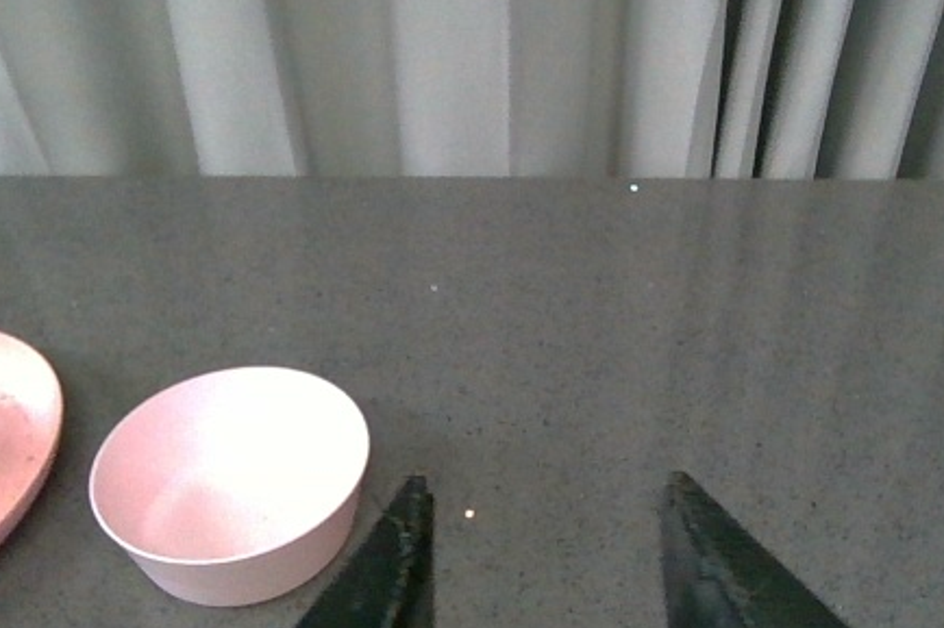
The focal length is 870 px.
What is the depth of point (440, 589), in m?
0.372
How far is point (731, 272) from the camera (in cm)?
59.4
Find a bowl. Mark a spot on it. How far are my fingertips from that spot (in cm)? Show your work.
Where the fingertips would meet: at (545, 497), depth ≈ 10.0 cm
Bowl: at (227, 479), depth ≈ 42.1 cm
Ahead = object depth - fingertip depth = 42.1 - 10.0 = 32.1 cm
Right of the fingertips ≈ -13.0 cm
Down from the fingertips ≈ 6.3 cm
Total distance = √(ahead² + right² + down²) = √(32.1² + (-13.0)² + 6.3²) = 35.2 cm
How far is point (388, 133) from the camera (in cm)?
72.2
